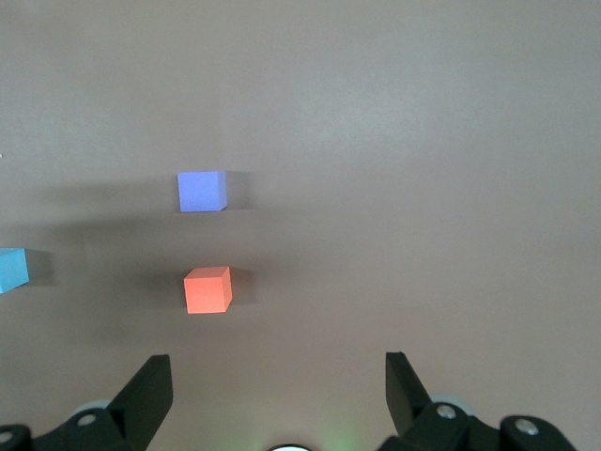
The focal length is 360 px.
**Question:** The orange block at <208, 288> sits on which side of the fingers, left or right?
(A) right
(B) left
**Answer:** B

**Question:** Check whether the purple block at <202, 191> sits less than 30 inches away from the jaw tips.
(A) Yes
(B) No
**Answer:** A

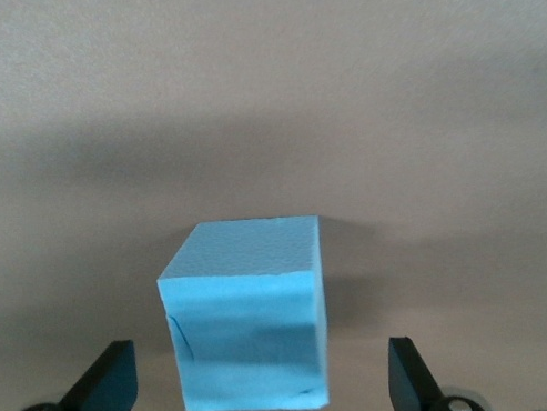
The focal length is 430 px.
**Question:** Check whether the blue block at <249, 314> sits less than 2.4 inches away from the jaw tips.
(A) Yes
(B) No
**Answer:** A

